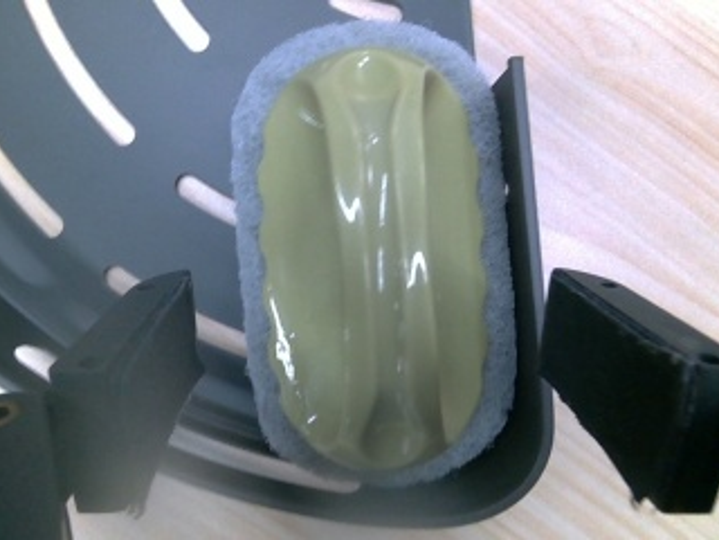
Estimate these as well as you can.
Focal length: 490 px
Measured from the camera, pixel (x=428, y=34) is 14.3 cm away.
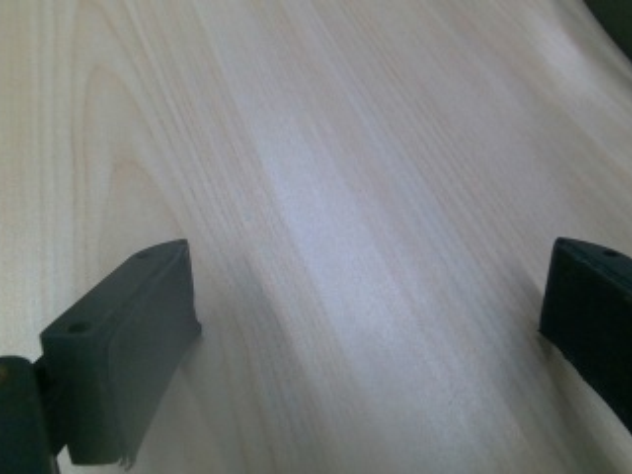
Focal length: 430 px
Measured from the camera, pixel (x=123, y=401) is 6.5 cm away.
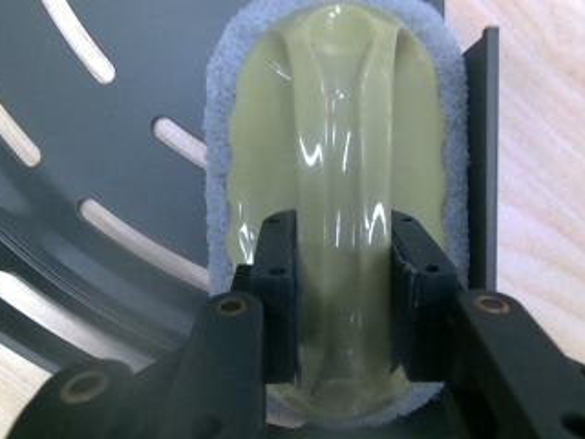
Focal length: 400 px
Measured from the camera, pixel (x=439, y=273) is 7.7 cm away.
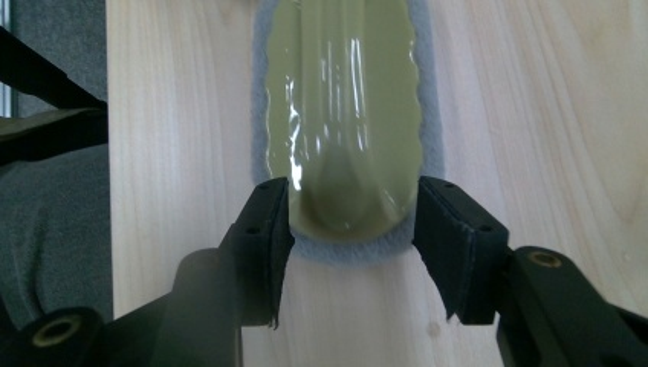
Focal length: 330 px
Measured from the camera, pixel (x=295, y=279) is 15.7 cm away.
